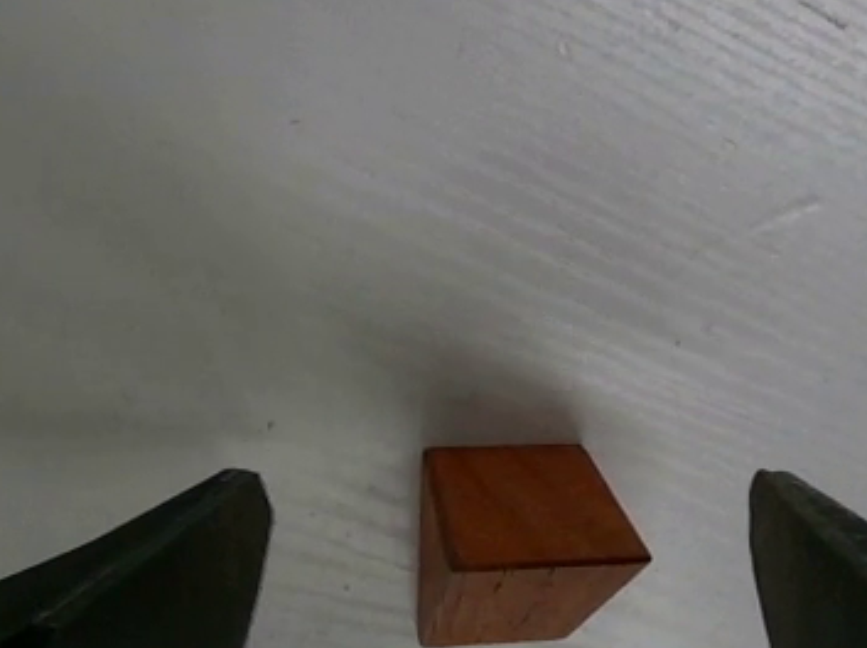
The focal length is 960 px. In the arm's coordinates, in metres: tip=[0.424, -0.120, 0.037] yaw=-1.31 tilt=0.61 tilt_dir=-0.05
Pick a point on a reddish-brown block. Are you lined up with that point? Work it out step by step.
Reddish-brown block: pixel (529, 541)
Going straight down, the gripper lands at: (502, 489)
Gap right in the picture ≈ 0.001 m
Gap up in the picture ≈ -0.001 m
Picture right, in the arm's axes = (cos(yaw), sin(yaw)) = (cos(-1.31), sin(-1.31)) = (0.258, -0.966)
Picture up, in the arm's axes = (-sin(yaw), cos(yaw)) = (0.966, 0.258)
Move = gap right × picture right + gap up × picture up = 0.001 × (0.258, -0.966) + (-0.001) × (0.966, 0.258) = (-0.001, -0.001) m
Goal = tip + move = (0.424, -0.120) + (-0.001, -0.001) = (0.423, -0.121) m
Length of the move = √((-0.001)² + (-0.001)²) = 0.001 m
Lined up (within 0.02 m)? 0.001 < 0.02, so yes
